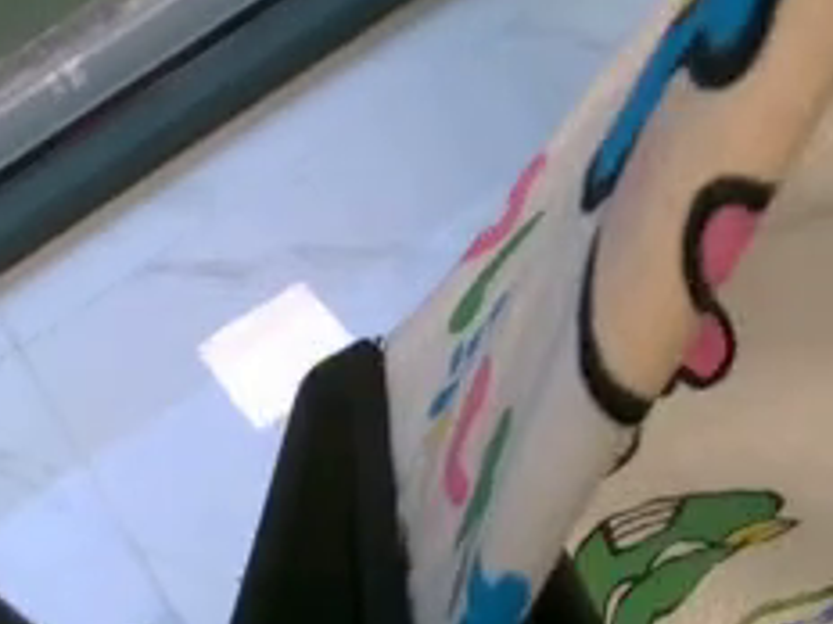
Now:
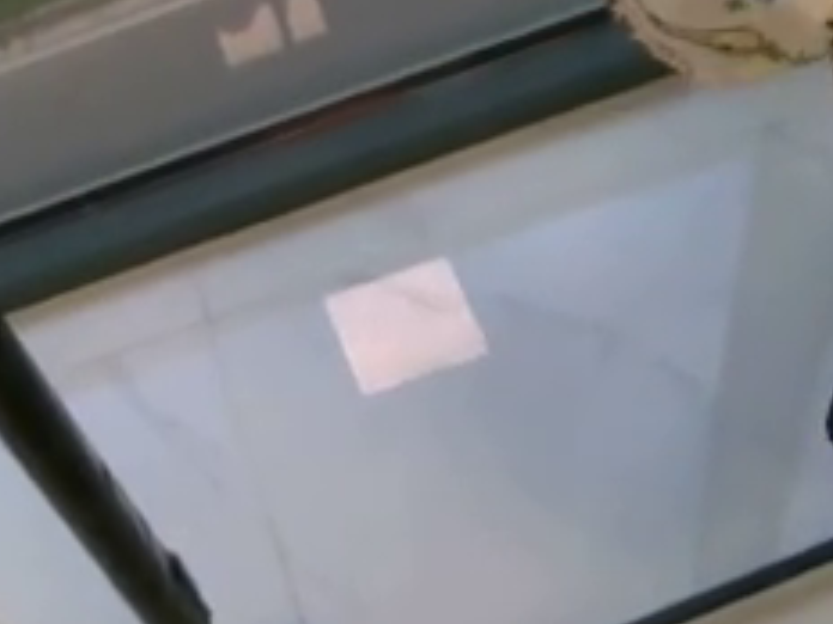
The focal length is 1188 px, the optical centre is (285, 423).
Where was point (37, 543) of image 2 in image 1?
out of view
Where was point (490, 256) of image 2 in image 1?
[281, 211]
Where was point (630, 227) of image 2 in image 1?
[410, 148]
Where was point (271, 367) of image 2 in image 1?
[91, 375]
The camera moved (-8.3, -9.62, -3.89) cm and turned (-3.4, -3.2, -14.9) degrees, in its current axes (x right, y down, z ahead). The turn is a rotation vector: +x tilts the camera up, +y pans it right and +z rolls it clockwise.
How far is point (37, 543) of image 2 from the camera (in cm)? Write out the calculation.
Same point in image 1: out of view, so can't triangulate
Depth by eye ~ 114.7 cm
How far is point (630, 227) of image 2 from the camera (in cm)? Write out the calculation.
Same point in image 1: (410, 148)
Lens distortion: small
With the camera's turn undone = (410, 148) rotated by (3.4, 3.2, 14.9) degrees = (557, 122)
Shift in y = 122 - 227 = -105 px
Pixels from centre = 122 - 423 = -301 px
Depth = (focal length * move down - pixels from centre * move ahead) / shift = (1188 * (-9.62) - (-301) * (-3.89)) / (-105) = (-11428.56 - 1170.89) / (-105) = -12599.45 / (-105) = 120.0 cm
